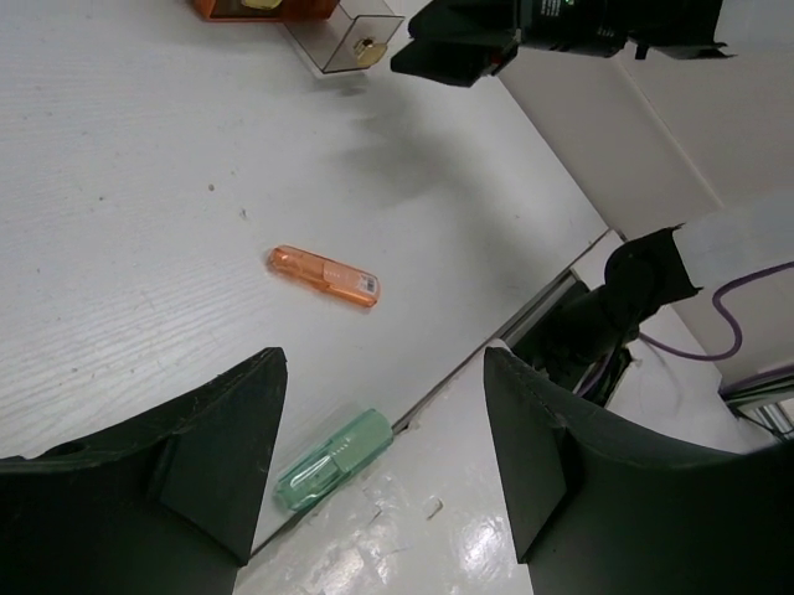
the orange USB stick side-to-side offset from the gripper axis - left by 38mm
the orange USB stick forward separation from the jaw tips along the approach axis - 151mm
